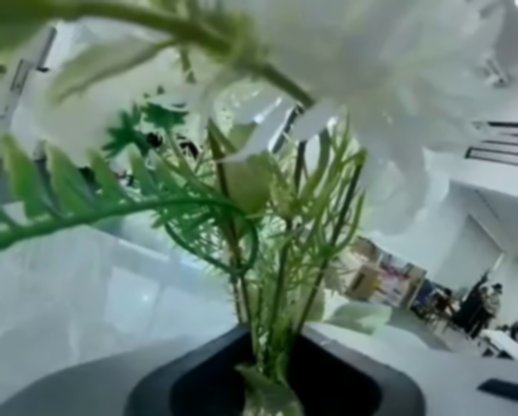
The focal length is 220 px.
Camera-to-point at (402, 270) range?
11.2 feet

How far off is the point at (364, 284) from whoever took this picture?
9.7 feet

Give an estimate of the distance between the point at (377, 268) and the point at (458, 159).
9.3 feet

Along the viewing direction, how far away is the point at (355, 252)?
10.5 feet

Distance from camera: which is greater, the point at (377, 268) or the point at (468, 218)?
The point at (468, 218)

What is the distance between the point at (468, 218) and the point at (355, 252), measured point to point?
10.9 feet

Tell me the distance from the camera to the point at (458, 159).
11.1 feet

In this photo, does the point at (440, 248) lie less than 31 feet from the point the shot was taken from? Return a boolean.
True

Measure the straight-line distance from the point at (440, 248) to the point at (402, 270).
4.6 feet

